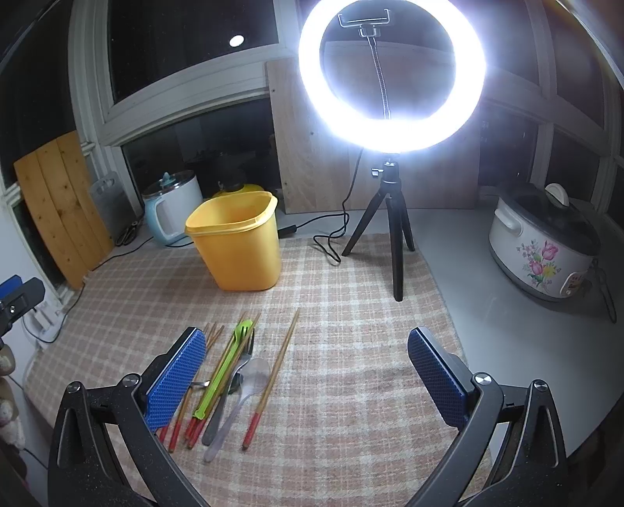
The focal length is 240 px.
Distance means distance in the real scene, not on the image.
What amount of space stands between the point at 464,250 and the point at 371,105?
38.6 centimetres

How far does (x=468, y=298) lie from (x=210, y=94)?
731 millimetres

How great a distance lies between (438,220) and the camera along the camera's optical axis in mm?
532

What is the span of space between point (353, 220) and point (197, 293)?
15.14 inches

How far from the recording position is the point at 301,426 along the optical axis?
225 mm

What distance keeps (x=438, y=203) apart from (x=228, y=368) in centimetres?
62.1

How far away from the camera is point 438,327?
0.999ft

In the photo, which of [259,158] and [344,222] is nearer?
[344,222]

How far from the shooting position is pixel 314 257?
465 millimetres

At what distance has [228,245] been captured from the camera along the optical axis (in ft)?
1.11

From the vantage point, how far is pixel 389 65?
15.78 inches

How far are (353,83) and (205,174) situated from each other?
52.1cm

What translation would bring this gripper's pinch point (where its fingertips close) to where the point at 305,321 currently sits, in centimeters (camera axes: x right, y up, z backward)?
(-0.5, -5.5, -22.0)

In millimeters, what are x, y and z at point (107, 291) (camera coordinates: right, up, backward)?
(-503, -81, -445)

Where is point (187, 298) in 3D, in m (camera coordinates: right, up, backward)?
(-0.226, -0.074, -0.409)

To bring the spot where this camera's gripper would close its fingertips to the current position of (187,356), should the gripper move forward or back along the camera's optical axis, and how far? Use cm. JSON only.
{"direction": "back", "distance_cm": 4.1}

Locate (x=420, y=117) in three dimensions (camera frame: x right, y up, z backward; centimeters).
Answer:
(13.5, 17.1, -22.9)

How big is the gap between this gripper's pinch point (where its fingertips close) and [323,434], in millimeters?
179

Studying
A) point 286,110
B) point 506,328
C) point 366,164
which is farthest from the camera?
point 366,164

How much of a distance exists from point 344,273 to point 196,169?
0.59 m

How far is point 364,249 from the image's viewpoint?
18.51 inches

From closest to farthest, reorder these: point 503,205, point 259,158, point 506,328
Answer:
point 506,328 < point 503,205 < point 259,158

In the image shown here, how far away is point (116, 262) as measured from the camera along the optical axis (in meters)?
0.55

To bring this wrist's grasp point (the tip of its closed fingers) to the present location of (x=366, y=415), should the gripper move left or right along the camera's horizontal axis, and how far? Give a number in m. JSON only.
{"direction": "right", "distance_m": 0.066}

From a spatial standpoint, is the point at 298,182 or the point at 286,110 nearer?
the point at 286,110

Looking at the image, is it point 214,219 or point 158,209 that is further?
point 158,209

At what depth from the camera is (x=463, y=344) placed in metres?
0.27
